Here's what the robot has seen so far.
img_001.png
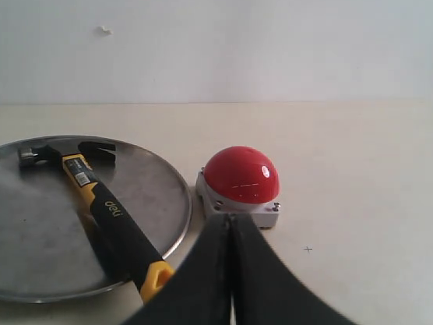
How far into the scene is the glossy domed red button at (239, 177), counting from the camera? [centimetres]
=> 44.0 centimetres
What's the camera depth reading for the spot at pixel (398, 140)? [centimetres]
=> 73.9 centimetres
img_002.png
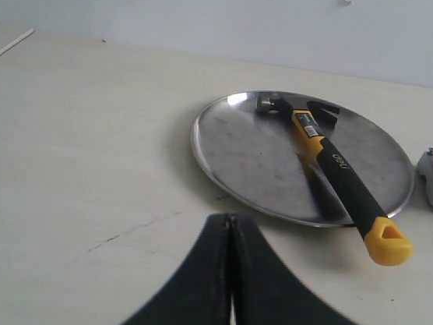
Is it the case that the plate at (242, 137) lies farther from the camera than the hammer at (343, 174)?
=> yes
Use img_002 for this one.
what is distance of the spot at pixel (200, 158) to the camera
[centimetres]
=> 41.5 centimetres
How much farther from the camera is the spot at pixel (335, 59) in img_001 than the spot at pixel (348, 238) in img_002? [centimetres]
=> 42.2 centimetres
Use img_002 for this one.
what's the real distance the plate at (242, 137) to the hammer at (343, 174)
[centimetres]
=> 13.8 centimetres
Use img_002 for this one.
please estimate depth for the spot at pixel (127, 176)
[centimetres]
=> 39.9 centimetres
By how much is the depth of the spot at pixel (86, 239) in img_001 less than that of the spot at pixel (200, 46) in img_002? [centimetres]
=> 27.1 centimetres
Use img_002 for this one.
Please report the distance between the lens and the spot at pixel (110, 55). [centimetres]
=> 62.7 centimetres
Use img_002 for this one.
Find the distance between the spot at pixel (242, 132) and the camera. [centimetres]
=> 48.3 centimetres
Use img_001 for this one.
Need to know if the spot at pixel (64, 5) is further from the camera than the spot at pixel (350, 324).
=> yes
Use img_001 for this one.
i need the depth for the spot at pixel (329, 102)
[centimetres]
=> 85.4 centimetres
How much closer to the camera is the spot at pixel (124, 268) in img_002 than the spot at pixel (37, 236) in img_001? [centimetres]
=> 6.8 centimetres
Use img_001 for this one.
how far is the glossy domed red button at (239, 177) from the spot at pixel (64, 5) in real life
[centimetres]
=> 36.0 centimetres
